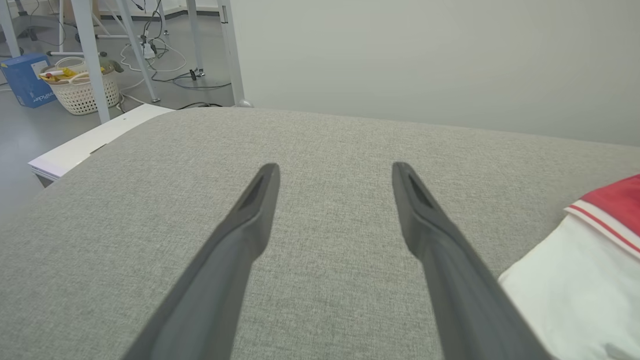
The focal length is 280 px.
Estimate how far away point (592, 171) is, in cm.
29.0
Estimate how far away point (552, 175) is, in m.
0.281
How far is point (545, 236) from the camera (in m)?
0.215
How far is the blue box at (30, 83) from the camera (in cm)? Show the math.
Real span ≈ 21.6 cm
Edges: (21, 55), (38, 106)
Span in the image = √((38 − 21)² + (106 − 55)²) = 54 px
Distance = focal length × real span / span in the image = 280 × 21.6 / 54 = 112.0 cm
